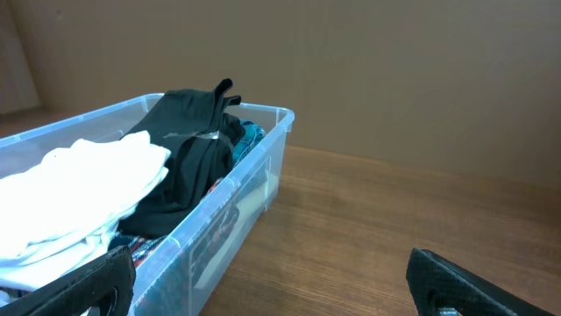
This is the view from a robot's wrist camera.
Prompt: Would the point at (185, 228) be more than 0.1 m from the camera in this shot? Return a boolean.
Response: true

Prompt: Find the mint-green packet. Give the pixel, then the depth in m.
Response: I can't see the mint-green packet here.

Prompt: Is a plain brown wall in the frame? Return a boolean.
Response: true

